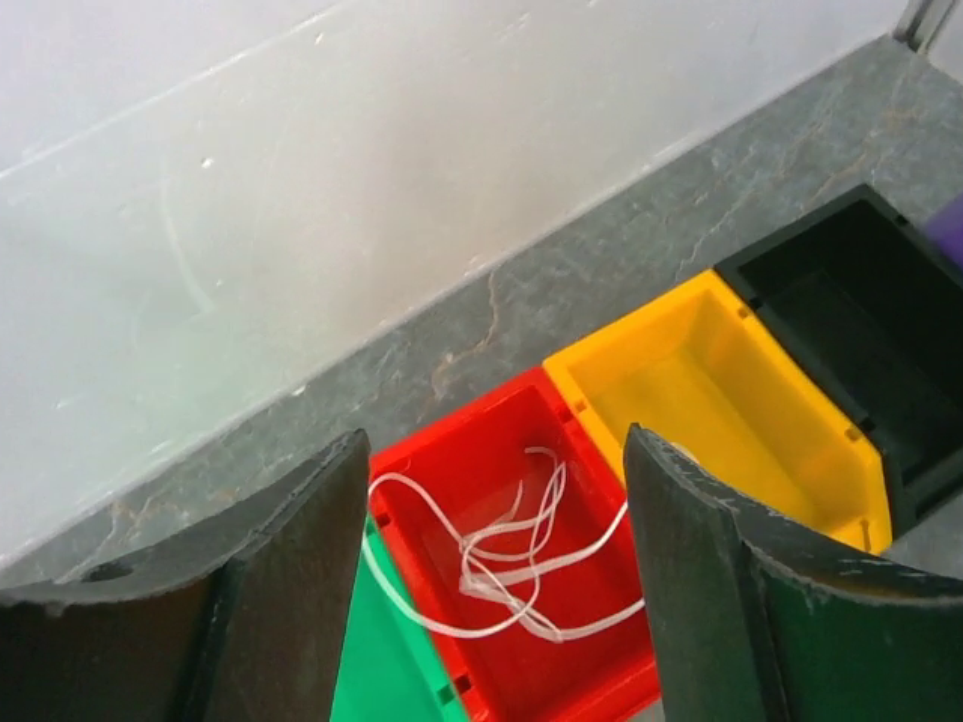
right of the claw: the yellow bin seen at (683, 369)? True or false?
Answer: true
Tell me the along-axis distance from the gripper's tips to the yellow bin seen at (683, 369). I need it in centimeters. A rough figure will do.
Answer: roughly 20 cm
